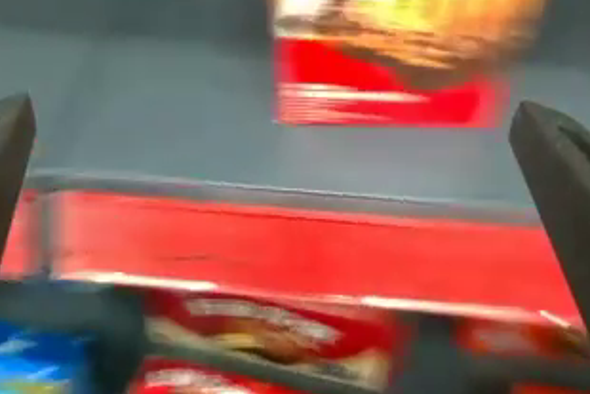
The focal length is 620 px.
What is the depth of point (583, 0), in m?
0.414
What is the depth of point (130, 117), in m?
0.327
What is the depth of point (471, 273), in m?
0.271
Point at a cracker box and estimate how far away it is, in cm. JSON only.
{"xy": [332, 341], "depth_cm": 61.1}
